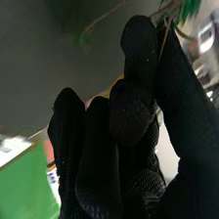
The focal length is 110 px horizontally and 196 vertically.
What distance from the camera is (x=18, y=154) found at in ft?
1.077

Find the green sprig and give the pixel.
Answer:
[190, 11]

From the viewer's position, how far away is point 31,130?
259 millimetres

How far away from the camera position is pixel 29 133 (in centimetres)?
26.3

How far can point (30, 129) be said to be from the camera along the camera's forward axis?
0.252 meters

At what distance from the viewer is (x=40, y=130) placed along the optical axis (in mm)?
287

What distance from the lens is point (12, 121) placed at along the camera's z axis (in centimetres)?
19.7
